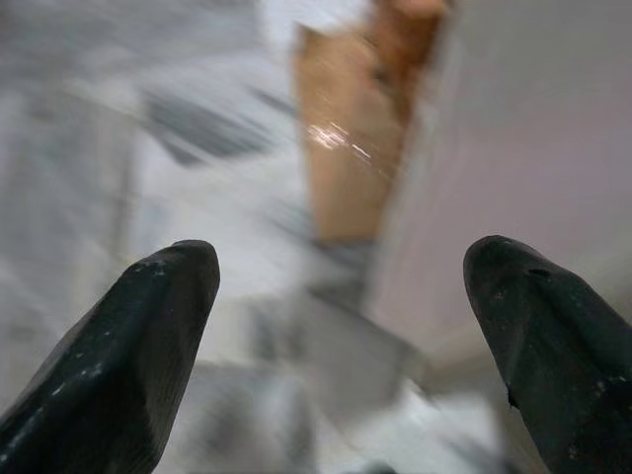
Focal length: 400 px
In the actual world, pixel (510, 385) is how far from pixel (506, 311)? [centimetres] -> 1.5 centimetres
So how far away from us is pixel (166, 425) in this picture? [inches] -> 2.8 inches
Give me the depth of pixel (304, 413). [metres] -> 0.656 metres
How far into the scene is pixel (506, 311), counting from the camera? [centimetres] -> 8.0 centimetres
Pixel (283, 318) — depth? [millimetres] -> 747 millimetres
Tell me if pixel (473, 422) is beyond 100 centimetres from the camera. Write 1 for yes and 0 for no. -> 0
